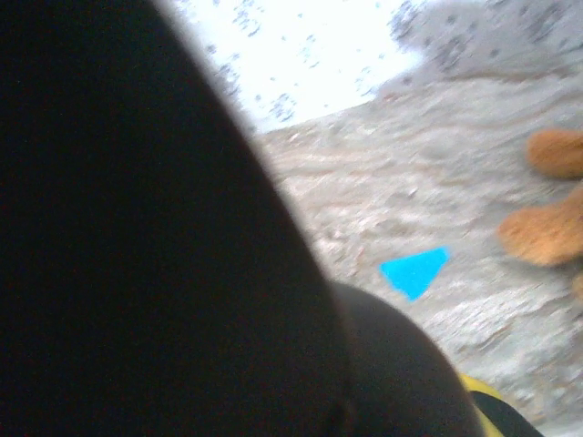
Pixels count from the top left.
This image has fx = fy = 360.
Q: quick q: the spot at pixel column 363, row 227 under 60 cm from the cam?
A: yep
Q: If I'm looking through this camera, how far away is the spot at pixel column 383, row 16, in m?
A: approximately 0.424 m
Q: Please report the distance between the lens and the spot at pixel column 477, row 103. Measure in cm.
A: approximately 44.5 cm
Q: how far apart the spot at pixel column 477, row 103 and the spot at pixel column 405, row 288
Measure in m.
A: approximately 0.270 m
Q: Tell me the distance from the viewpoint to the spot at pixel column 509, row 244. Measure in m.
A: approximately 0.291 m
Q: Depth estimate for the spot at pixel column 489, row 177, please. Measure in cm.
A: approximately 37.8 cm
